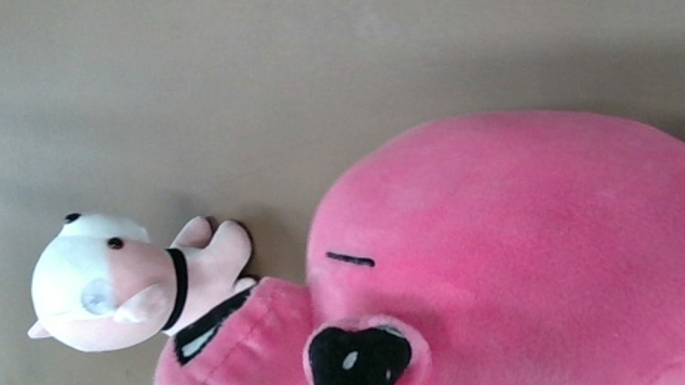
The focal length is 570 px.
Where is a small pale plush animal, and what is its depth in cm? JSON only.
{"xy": [108, 289], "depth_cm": 42.6}
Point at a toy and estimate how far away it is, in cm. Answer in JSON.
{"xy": [574, 276], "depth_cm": 16.7}
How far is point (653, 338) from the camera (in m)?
0.165
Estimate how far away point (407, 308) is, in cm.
17.2
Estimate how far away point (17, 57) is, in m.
0.707
